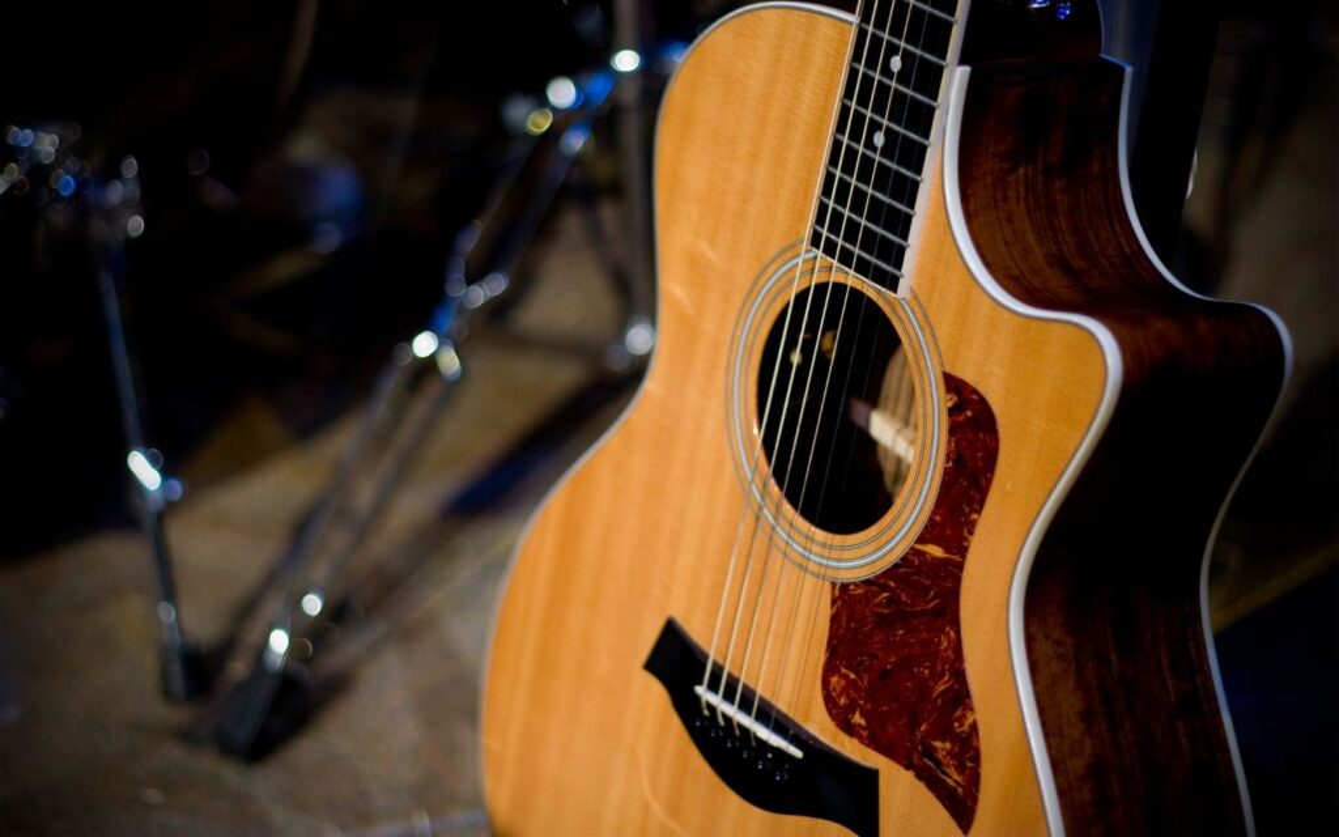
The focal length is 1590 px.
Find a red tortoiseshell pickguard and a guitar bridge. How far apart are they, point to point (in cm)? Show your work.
Red tortoiseshell pickguard: at (918, 631), depth ≈ 73.5 cm
Guitar bridge: at (761, 742), depth ≈ 82.2 cm
Difference in the image plane ≈ 9.7 cm
Depth difference = 82.2 - 73.5 = 8.7 cm
Total distance = sqrt(difference in the image plane^2 + depth difference^2) = sqrt(9.7^2 + 8.7^2) = 13.0 cm
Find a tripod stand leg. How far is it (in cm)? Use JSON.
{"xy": [149, 493], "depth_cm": 122.4}
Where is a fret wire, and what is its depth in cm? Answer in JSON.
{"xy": [861, 221], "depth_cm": 74.5}
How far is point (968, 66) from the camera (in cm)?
69.9
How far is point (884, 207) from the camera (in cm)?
73.3
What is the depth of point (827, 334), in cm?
79.2
